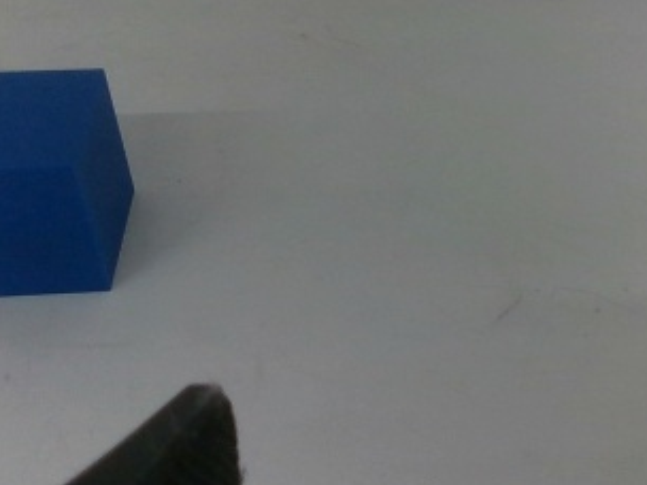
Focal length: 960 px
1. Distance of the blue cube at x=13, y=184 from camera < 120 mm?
No
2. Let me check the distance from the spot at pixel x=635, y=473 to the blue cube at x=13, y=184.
Around 190 mm.
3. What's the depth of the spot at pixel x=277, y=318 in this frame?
303 mm.
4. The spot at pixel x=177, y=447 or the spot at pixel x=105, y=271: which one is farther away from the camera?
It would be the spot at pixel x=105, y=271.
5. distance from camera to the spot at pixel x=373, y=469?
The camera is 260 mm from the spot at pixel x=373, y=469.
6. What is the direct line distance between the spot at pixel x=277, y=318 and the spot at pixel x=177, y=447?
Roughly 203 mm.
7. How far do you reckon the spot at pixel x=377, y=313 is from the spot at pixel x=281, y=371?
About 36 mm apart.
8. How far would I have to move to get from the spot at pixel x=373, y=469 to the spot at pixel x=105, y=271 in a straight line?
About 109 mm apart.
